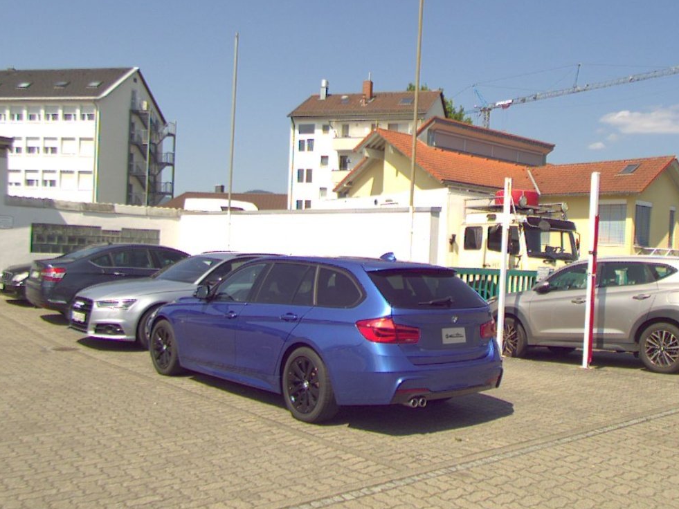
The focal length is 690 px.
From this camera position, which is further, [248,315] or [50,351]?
[50,351]

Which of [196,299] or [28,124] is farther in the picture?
[28,124]

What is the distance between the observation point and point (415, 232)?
12.1m

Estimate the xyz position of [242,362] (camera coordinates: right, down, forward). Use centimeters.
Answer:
(-94, 101, 671)

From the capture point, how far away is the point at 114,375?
777 centimetres

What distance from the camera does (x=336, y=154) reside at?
61.7 m

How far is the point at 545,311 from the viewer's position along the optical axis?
1092 centimetres

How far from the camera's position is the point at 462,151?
4179cm

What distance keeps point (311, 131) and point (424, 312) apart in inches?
2292

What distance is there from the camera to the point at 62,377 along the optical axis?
760 centimetres

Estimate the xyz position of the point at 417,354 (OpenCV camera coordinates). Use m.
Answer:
(0.63, 0.77, 5.49)

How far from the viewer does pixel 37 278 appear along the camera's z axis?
1229 cm

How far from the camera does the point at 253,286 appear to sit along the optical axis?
684 cm

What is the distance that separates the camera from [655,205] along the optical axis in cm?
3828

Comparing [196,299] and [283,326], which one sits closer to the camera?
[283,326]

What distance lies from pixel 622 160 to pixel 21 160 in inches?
2205

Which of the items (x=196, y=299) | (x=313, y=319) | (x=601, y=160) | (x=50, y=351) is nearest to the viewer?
(x=313, y=319)

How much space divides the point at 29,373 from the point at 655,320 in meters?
8.29

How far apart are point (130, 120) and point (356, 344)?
71.3 metres

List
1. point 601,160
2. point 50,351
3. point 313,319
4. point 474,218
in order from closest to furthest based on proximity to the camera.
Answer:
point 313,319
point 50,351
point 474,218
point 601,160

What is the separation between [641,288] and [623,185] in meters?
29.8

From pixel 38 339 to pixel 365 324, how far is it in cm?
694

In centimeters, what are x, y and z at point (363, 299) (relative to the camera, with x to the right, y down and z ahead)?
(20, 35, 558)
